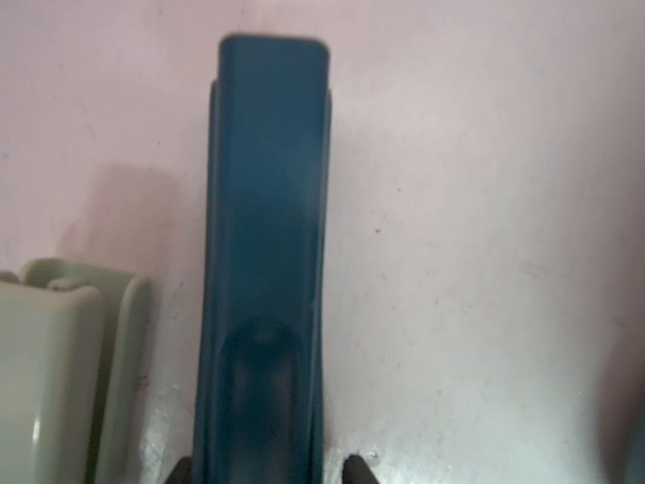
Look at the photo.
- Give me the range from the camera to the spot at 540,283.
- 11.5 centimetres
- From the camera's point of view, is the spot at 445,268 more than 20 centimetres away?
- no
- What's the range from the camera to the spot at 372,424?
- 10.7 centimetres
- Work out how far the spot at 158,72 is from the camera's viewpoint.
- 9.5 centimetres
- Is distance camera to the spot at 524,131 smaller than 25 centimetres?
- yes
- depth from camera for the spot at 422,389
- 11.0 centimetres
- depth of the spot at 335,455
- 10.6 centimetres
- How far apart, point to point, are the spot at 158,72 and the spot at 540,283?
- 11.6 centimetres
